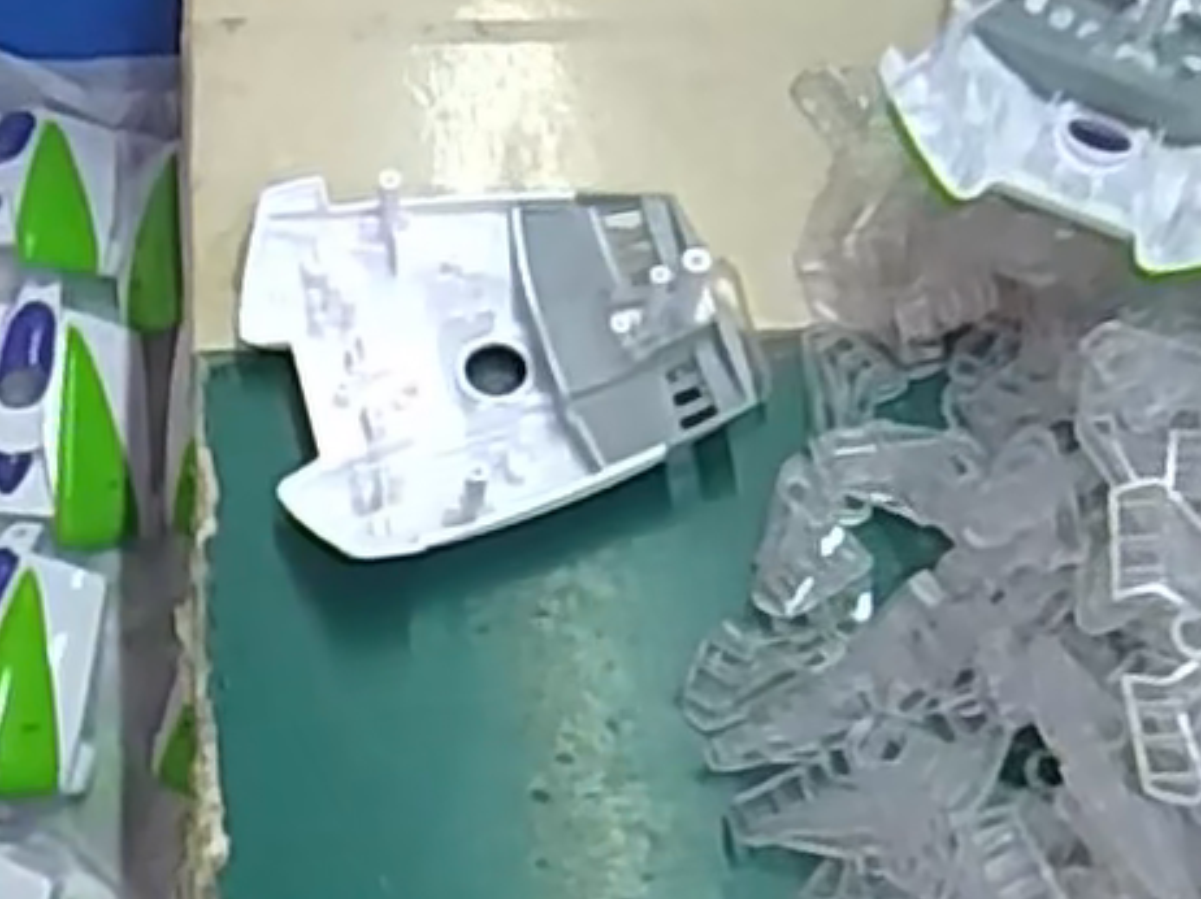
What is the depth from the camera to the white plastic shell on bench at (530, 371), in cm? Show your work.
Edges: (239, 345), (749, 345)
Actual size across the view ≈ 12.2 cm
Apparent size = 749 − 239 = 510 px
Focal length ≈ 1740 px
Depth = focal length × actual size / apparent size = 1740 × 12.2 / 510 = 41.6 cm
